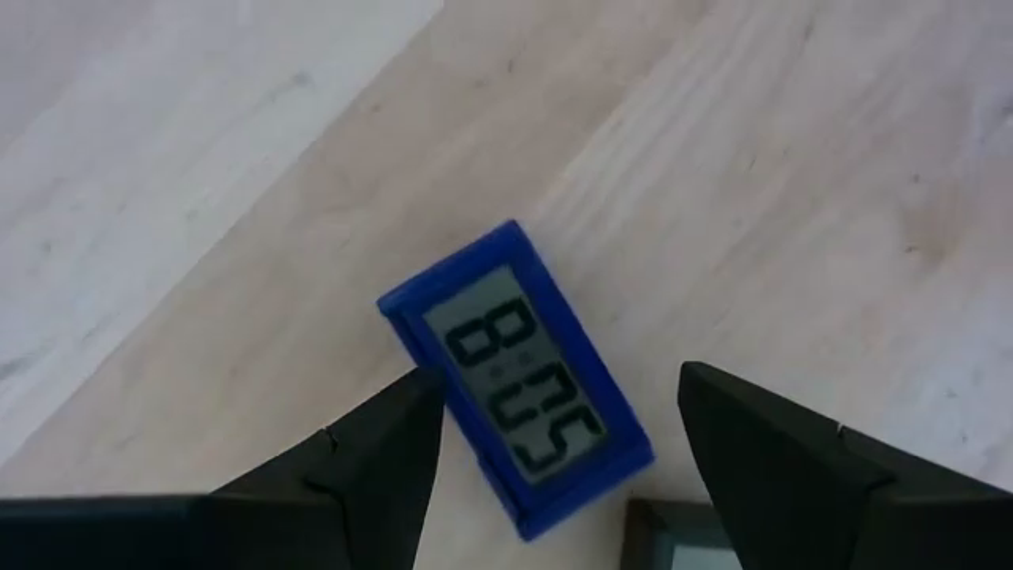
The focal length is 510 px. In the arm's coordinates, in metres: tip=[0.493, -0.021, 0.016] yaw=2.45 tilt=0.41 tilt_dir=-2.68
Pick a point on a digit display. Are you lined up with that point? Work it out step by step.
Digit display: pixel (518, 376)
Where the gripper would land: (554, 378)
Offset right in the picture ≈ -0.008 m
Offset up in the picture ≈ 0.001 m
Picture right, in the arm's axes = (cos(yaw), sin(yaw)) = (cos(2.45), sin(2.45)) = (-0.770, 0.638)
Picture up, in the arm's axes = (-sin(yaw), cos(yaw)) = (-0.638, -0.770)
Move = offset right × picture right + offset up × picture up = -0.008 × (-0.770, 0.638) + 0.001 × (-0.638, -0.770) = (0.006, -0.006) m
Target = tip + move = (0.493, -0.021) + (0.006, -0.006) = (0.499, -0.027) m
Distance to move = √(0.006² + (-0.006)²) = 0.008 m
Lined up (within 0.02 m)? 0.008 < 0.02, so yes
